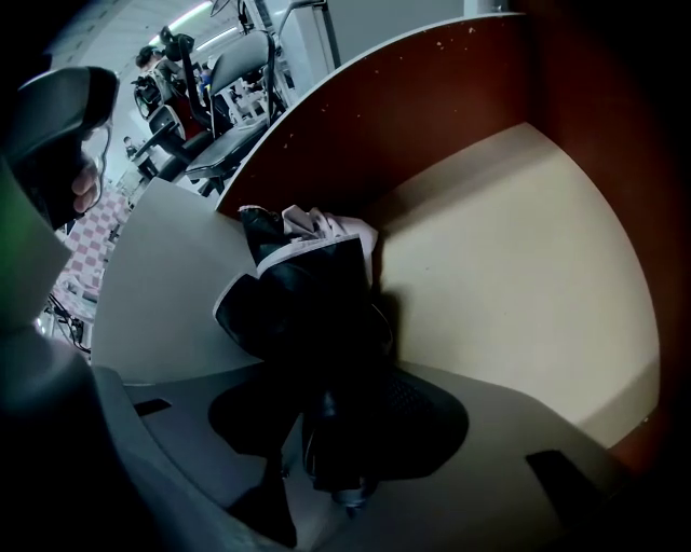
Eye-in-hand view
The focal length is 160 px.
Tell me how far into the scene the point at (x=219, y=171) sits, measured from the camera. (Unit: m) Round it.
0.41 metres
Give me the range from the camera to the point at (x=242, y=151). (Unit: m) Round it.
0.42 metres
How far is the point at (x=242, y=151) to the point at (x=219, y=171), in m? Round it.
0.10 metres
